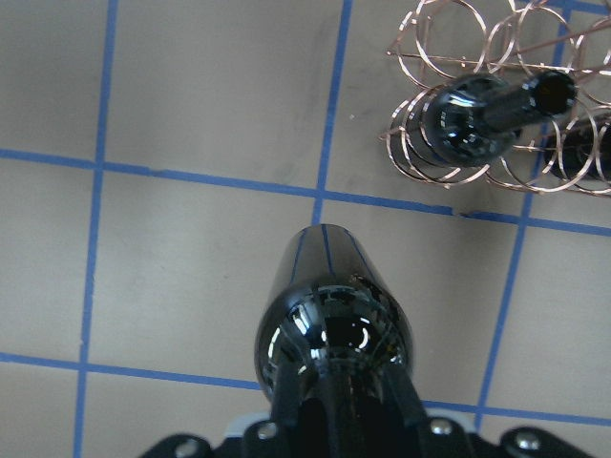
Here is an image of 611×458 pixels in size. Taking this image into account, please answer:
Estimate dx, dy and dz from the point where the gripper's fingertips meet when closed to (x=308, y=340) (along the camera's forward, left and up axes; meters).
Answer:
(0.021, 0.012, 0.013)

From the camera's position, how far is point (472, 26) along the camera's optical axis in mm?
474

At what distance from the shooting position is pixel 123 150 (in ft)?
1.58

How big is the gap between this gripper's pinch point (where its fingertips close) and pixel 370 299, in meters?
0.05

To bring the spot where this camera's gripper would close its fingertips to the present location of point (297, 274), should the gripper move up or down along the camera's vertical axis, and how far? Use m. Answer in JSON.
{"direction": "up", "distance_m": 0.035}

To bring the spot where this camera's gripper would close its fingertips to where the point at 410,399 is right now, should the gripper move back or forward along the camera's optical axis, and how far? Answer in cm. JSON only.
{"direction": "back", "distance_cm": 3.0}

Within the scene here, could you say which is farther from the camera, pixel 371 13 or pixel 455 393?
pixel 455 393

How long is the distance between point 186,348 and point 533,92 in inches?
17.51

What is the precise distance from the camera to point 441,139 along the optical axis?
33.1cm

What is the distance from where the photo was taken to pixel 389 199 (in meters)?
0.50

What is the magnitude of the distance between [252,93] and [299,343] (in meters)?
0.36

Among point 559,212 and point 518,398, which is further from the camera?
point 518,398

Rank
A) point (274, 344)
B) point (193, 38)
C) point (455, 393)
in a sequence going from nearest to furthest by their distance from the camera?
point (274, 344)
point (193, 38)
point (455, 393)

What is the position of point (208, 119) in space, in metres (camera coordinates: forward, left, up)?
(0.480, 0.112, 0.116)

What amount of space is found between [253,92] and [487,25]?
26.3 centimetres

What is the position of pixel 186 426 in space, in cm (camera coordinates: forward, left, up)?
(53.6, 15.2, -24.5)

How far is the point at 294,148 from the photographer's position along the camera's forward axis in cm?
48.8

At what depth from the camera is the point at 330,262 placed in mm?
235

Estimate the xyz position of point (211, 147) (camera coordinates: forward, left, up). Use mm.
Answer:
(485, 110, 87)

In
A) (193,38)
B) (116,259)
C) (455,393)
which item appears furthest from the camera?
(455,393)

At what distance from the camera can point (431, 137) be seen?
0.34 m

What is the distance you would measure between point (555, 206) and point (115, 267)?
509 mm

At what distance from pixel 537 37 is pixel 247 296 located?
43.1 cm

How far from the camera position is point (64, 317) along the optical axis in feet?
1.67

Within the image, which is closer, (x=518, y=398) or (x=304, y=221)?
(x=304, y=221)

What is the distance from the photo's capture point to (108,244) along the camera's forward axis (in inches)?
19.60

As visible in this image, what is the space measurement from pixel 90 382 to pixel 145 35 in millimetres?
401
